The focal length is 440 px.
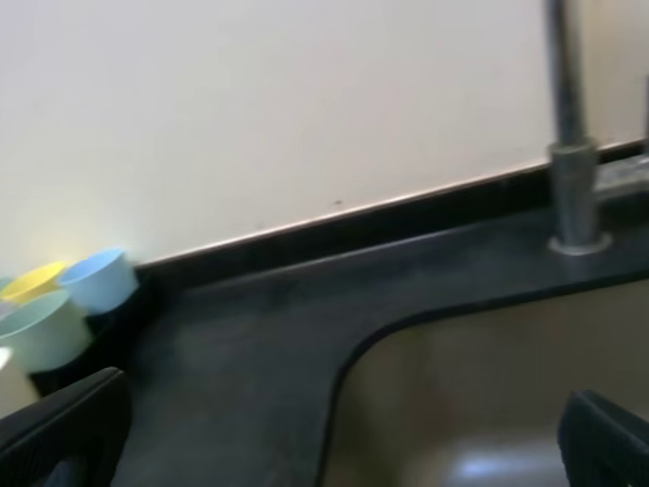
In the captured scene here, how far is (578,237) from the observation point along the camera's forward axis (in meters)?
0.375

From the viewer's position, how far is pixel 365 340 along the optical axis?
14.61 inches

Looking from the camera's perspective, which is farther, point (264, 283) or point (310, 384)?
point (264, 283)

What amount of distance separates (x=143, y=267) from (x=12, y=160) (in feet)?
0.653

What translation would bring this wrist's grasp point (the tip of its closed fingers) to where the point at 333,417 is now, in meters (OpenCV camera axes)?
(0.001, 0.091, 0.211)

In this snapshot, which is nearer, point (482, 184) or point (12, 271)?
point (482, 184)

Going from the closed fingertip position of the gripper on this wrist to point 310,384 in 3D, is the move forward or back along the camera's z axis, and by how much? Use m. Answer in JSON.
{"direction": "forward", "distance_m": 0.249}

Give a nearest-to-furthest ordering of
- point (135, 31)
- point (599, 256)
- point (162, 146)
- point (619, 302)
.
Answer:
1. point (619, 302)
2. point (599, 256)
3. point (135, 31)
4. point (162, 146)

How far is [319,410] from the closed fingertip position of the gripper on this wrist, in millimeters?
238

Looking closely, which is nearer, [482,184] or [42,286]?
[482,184]

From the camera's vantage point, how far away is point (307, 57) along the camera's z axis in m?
0.445

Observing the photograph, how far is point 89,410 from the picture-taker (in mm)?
85

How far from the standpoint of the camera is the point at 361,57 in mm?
438

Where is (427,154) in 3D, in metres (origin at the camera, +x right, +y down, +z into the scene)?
(0.112, -0.095, 0.473)

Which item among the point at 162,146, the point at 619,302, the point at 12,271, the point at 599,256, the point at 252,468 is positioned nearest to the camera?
the point at 252,468

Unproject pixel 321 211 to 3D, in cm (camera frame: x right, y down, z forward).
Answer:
(-0.3, -3.7, 51.8)

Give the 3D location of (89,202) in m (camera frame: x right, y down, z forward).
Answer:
(-0.291, -0.051, 0.565)

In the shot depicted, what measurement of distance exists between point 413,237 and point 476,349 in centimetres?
16.5

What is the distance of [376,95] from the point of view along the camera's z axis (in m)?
0.453

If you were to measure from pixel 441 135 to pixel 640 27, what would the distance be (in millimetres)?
203

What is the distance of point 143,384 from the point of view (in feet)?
1.416

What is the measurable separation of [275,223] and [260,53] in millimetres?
188

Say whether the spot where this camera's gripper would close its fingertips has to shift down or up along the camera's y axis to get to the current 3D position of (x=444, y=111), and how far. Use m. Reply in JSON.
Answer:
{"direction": "up", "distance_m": 0.167}

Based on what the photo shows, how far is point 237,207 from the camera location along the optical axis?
53.2 centimetres

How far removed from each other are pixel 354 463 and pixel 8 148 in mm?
535

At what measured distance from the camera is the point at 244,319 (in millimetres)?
471

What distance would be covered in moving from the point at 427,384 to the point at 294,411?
124mm
